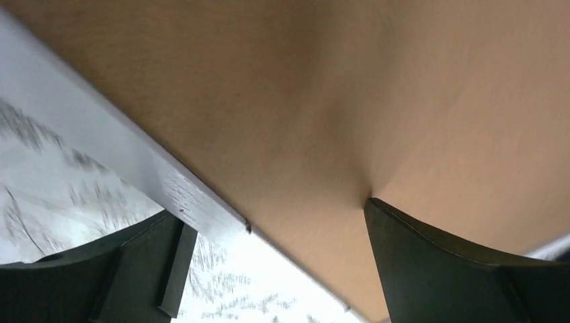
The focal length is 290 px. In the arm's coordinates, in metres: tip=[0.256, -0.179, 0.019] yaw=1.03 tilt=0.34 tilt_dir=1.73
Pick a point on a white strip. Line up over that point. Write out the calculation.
White strip: at (44, 89)
Spot straight below the gripper: (282, 200)
Gap right in the image ≈ -0.081 m
Gap up in the image ≈ 0.067 m
Image right, in the arm's axes = (cos(yaw), sin(yaw)) = (cos(1.03), sin(1.03)) = (0.515, 0.857)
Image up, in the arm's axes = (-sin(yaw), cos(yaw)) = (-0.857, 0.515)
Move = gap right · image right + gap up · image up = -0.081 · (0.515, 0.857) + 0.067 · (-0.857, 0.515) = (-0.099, -0.035) m
New position = tip + move = (0.256, -0.179) + (-0.099, -0.035) = (0.157, -0.214) m
Length of the move = √((-0.099)² + (-0.035)²) = 0.105 m
Lined up before moving (within 0.02 m)? 0.105 ≥ 0.02, so no
